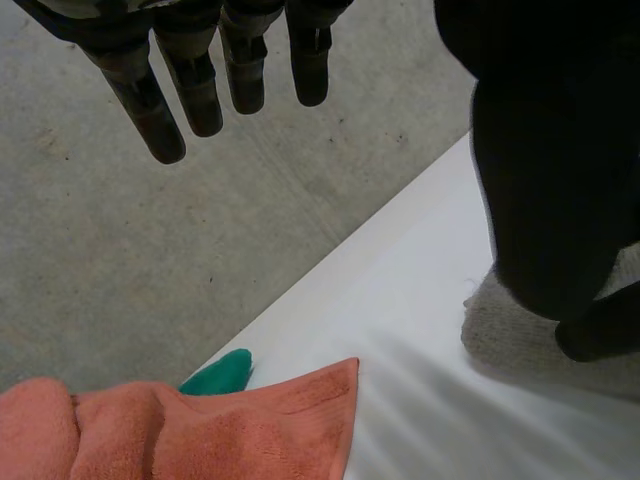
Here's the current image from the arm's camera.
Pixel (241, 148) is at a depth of 64.2 cm.
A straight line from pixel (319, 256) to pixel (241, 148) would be 22.6 cm long.
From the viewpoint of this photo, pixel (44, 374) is 58.9 cm away.
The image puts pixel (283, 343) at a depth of 49.9 cm.
